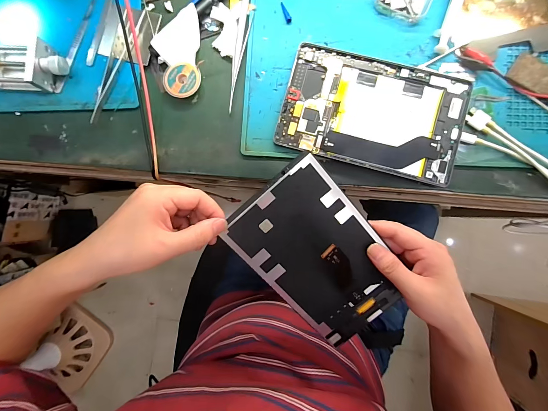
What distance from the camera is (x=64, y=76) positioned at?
34.4cm

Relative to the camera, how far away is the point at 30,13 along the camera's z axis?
339 mm

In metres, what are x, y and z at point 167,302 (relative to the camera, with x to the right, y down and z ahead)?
(-0.426, 0.391, 1.082)

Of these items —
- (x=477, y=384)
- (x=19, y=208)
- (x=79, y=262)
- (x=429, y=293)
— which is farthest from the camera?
(x=19, y=208)

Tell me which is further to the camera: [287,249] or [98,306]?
[98,306]

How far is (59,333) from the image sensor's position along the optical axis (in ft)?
3.430

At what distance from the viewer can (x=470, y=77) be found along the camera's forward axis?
318 millimetres

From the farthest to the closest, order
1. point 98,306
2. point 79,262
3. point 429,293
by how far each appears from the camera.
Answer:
point 98,306 → point 429,293 → point 79,262

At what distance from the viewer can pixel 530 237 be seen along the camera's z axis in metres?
1.076

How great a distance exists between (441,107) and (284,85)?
18.7 centimetres

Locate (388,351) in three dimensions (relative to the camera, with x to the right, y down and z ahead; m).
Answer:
(0.230, 0.294, 0.541)

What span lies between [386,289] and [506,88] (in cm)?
27.5

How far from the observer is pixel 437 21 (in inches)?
12.66

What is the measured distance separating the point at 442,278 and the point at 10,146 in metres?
0.534

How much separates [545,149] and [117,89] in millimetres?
519

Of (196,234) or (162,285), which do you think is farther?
(162,285)

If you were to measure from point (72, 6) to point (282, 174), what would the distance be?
365mm

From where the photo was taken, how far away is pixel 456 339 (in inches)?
10.57

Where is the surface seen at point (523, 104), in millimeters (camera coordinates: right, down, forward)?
(291, -119, 315)

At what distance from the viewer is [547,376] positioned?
2.657 ft

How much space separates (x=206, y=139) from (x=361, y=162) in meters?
0.192

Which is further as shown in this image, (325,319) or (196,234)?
(325,319)

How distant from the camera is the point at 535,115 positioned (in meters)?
0.314
